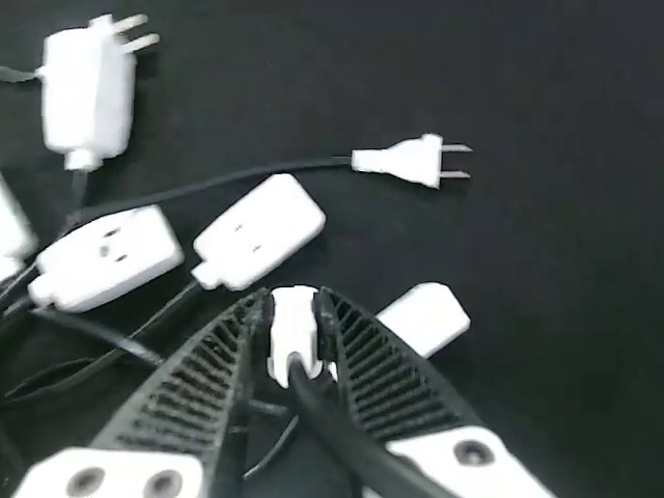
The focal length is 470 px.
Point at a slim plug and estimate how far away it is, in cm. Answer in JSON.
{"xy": [409, 161], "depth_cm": 22.4}
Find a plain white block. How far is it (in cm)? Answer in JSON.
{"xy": [420, 316], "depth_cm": 19.0}
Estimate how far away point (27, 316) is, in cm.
20.2
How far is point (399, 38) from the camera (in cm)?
25.5
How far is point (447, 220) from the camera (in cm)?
22.7
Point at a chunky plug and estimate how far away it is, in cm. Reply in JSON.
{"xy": [87, 67], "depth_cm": 21.5}
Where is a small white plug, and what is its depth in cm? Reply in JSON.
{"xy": [294, 332], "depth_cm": 12.1}
